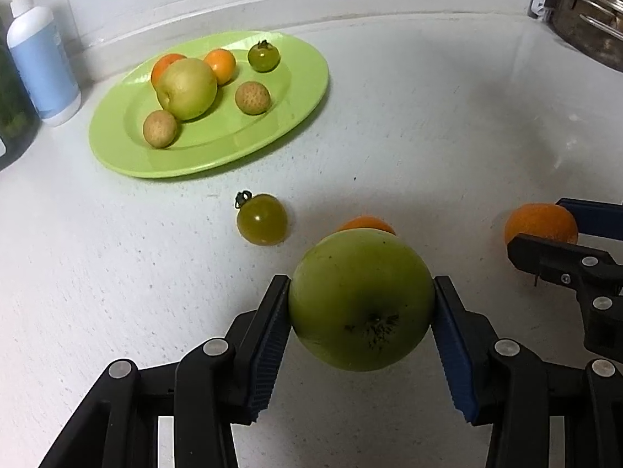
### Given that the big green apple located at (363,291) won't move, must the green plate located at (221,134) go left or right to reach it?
right

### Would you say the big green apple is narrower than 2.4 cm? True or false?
False

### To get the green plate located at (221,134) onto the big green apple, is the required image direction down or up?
down

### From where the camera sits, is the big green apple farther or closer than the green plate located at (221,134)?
closer

